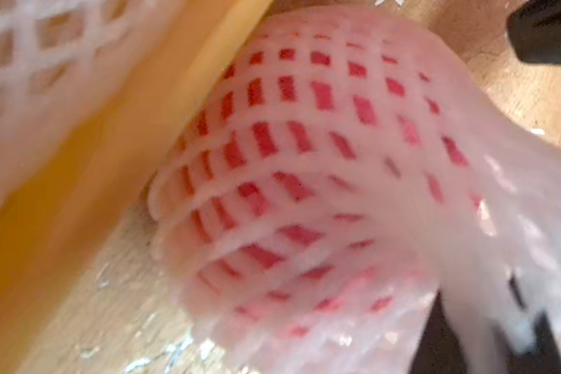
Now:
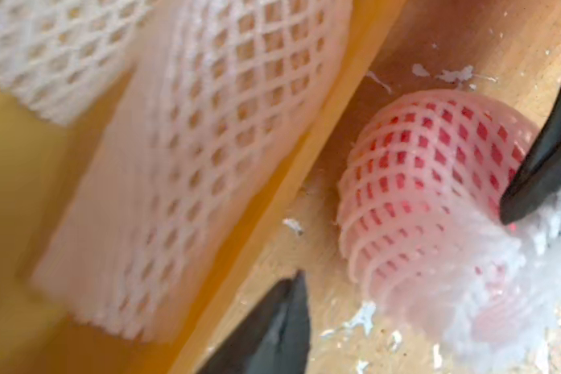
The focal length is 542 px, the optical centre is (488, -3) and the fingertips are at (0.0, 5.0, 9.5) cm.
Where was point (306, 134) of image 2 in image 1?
[128, 86]
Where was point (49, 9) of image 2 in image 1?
out of view
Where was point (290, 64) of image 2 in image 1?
out of view
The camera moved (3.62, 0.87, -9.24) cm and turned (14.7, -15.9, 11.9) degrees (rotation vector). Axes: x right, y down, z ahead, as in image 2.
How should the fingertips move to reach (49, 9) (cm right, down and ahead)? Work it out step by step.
Same point in image 1: out of view, so can't triangulate
Depth by eye ≈ 18.9 cm
Right of the camera = (x − centre x) × depth / focal length = (49 − 488) × 18.9 / 542 = -15.3 cm
Down from the camera = (y − centre y) × depth / focal length = (9 − (-3)) × 18.9 / 542 = 0.4 cm
Offset = (right, down, depth) − fingertips = (-15.3, 0.4, 18.9) − (0.0, 5.0, 9.5) = (-15.3, -4.6, 9.4) cm
Between the fingers? no
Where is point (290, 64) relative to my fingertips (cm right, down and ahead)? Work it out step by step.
Same point in image 1: out of view, so can't triangulate
Depth by eye ≈ 20.1 cm
Right of the camera ≈ -7.3 cm
Down from the camera ≈ 2.3 cm
Offset = (right, down, depth) − fingertips = (-7.3, 2.3, 20.1) − (0.0, 5.0, 9.5) = (-7.3, -2.7, 10.6) cm
Between the fingers? no
